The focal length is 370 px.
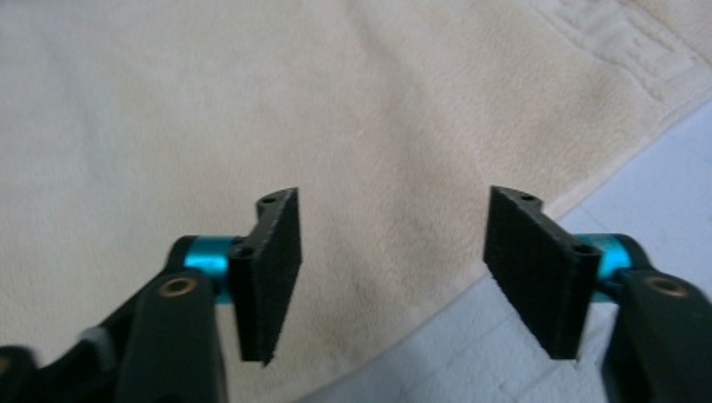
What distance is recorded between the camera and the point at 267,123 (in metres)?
0.174

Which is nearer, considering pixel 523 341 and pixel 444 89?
pixel 523 341

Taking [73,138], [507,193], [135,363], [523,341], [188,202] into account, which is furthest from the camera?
[73,138]

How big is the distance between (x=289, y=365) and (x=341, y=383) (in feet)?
0.060

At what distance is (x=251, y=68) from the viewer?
195mm

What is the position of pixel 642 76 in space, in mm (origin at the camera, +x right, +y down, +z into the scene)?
(143, -62, 180)

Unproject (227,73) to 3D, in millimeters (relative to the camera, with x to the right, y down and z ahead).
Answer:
(-68, -68, 194)

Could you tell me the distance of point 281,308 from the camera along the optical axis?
8.3 centimetres

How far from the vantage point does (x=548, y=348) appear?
7.5 cm

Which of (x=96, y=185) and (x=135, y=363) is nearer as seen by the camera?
(x=135, y=363)

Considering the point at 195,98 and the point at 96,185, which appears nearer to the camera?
the point at 96,185

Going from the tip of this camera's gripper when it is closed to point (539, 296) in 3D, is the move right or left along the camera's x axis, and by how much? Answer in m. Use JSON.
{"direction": "right", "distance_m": 0.031}

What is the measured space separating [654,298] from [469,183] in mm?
96

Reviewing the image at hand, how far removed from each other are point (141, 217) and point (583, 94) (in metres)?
0.210

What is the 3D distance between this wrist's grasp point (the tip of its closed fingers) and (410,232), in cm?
3.4

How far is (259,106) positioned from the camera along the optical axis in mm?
180

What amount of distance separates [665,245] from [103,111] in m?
0.259

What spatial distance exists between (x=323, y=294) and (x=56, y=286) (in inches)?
4.07

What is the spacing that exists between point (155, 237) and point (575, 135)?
18.6cm

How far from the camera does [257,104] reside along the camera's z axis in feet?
0.594

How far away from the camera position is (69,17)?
0.749 feet

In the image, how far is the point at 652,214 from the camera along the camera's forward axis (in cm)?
14.4

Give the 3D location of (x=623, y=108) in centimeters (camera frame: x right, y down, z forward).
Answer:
(12.7, -4.4, 17.1)

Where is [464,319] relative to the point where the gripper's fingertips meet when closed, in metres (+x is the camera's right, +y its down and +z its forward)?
(0.029, 0.035, 0.014)

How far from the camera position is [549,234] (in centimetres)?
7.5

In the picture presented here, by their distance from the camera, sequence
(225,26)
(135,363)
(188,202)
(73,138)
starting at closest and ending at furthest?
(135,363) < (188,202) < (73,138) < (225,26)

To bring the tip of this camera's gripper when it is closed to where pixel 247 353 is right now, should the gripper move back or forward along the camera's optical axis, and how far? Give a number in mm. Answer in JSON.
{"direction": "back", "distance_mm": 40}
